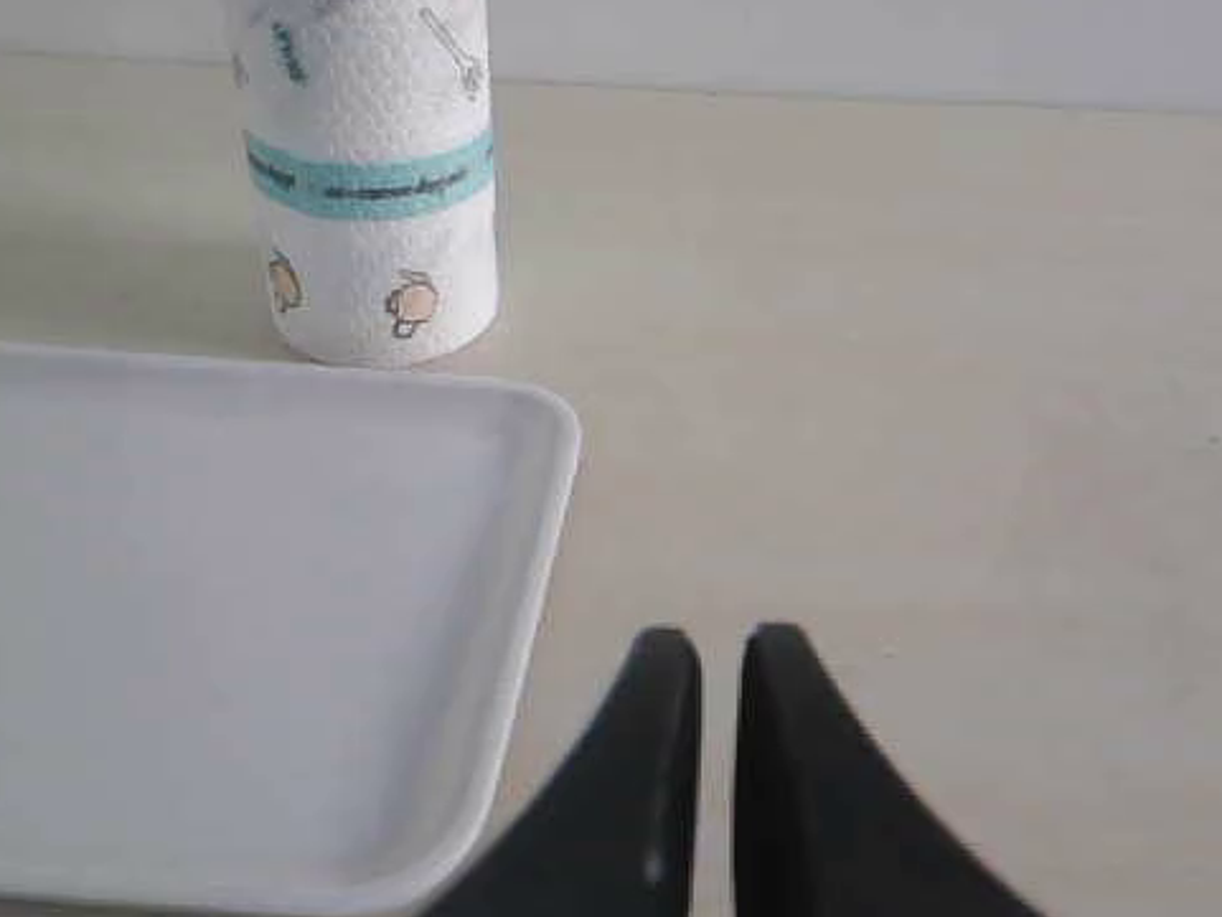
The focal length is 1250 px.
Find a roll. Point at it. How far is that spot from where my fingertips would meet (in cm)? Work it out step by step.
Where the fingertips would meet: pixel (727, 714), depth ≈ 12.0 cm
Roll: pixel (362, 105), depth ≈ 39.4 cm
Ahead = object depth - fingertip depth = 39.4 - 12.0 = 27.4 cm
Right of the fingertips ≈ -11.6 cm
Down from the fingertips ≈ -11.8 cm
Distance = √(ahead² + right² + down²) = √(27.4² + (-11.6)² + (-11.8)²) = 32.0 cm
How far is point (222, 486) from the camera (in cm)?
39.0
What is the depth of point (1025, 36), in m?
0.643
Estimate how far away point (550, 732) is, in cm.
32.1
